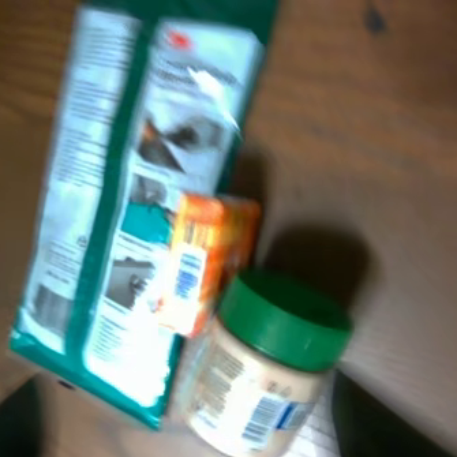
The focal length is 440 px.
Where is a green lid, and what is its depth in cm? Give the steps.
Position in the image: (281, 318)
Edge pixels: (226, 292), (342, 350)
Apparent span = √((342 - 226)² + (350 - 292)²) = 130 px
True span ≈ 6.1 cm
Depth = focal length · true span / apparent span = 440 · 6.1 / 130 = 20.6 cm
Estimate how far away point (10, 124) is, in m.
0.34
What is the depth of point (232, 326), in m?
0.21
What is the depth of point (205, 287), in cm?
23.3
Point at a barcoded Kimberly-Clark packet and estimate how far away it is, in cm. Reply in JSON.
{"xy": [167, 55], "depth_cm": 26.7}
